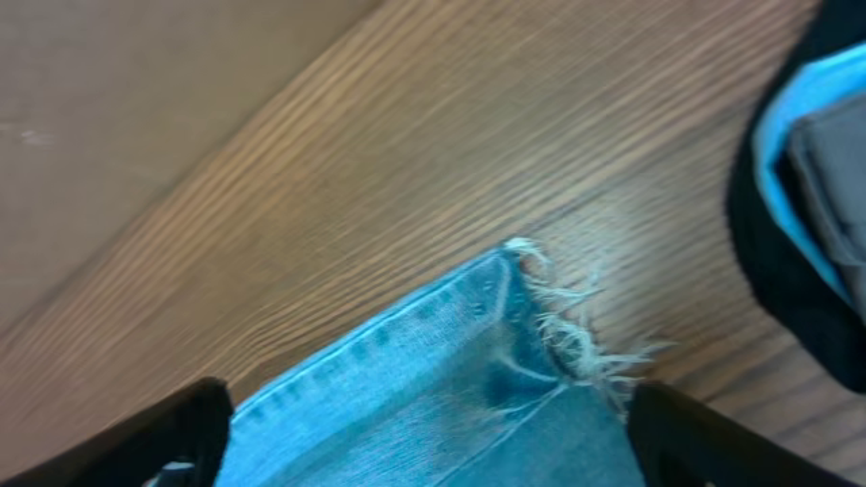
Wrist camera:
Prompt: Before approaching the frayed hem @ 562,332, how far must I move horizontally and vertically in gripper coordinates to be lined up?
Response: Right: 61 millimeters and down: 50 millimeters.

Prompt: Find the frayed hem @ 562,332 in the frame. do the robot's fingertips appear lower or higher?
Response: Lower.

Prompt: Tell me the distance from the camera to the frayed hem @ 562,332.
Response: Around 201 millimeters.

